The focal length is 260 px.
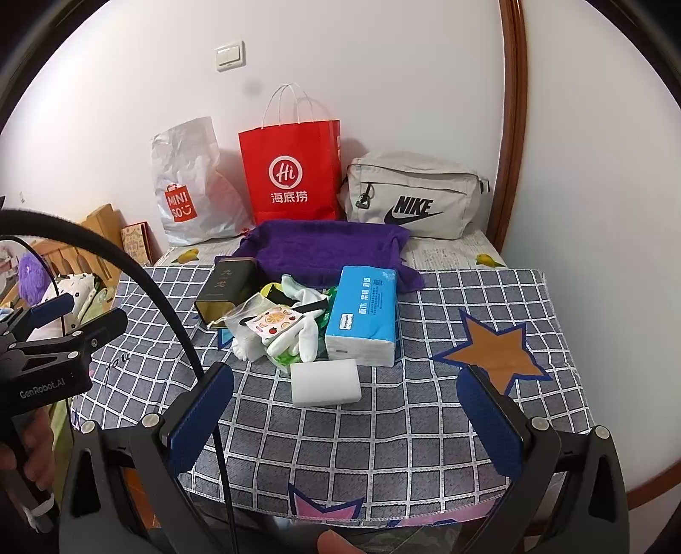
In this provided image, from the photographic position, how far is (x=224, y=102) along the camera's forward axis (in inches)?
22.11

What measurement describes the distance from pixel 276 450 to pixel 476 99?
909mm

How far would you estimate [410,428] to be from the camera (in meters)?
0.261

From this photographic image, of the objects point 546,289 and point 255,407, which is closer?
point 255,407

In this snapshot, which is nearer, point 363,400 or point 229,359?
point 363,400

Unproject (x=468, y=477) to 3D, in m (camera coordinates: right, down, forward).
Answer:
(0.137, 0.210, 0.214)

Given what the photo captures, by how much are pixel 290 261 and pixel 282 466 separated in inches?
15.98

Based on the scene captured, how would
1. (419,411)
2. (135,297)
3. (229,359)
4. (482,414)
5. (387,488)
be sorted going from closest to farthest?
(482,414) < (387,488) < (419,411) < (229,359) < (135,297)

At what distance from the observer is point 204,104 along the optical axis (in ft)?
1.830

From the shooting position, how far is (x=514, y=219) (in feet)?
2.213

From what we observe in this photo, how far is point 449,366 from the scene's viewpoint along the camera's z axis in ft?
1.100

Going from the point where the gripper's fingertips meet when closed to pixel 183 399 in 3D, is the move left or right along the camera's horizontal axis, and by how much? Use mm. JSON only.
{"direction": "left", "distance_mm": 58}

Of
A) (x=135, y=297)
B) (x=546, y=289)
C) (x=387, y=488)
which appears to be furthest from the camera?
(x=135, y=297)

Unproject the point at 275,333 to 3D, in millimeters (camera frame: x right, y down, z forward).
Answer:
(-92, 57, 331)

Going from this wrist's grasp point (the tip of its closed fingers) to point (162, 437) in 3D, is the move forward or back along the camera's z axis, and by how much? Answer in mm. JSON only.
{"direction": "back", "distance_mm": 75}

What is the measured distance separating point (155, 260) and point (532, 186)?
1.404m

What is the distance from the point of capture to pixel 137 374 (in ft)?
1.044

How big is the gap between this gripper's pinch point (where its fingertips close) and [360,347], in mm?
202

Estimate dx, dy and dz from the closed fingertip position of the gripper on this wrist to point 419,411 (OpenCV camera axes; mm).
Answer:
(86, 106, 149)

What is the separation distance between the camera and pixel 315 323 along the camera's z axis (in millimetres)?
344

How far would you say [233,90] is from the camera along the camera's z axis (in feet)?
1.779

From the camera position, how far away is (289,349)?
326 mm

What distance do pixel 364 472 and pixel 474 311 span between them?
0.322m

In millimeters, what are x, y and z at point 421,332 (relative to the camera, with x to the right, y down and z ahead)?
(118, 65, 393)

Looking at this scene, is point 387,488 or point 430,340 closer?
point 387,488

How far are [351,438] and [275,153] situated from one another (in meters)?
0.598

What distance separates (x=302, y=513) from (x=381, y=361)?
8.66 inches
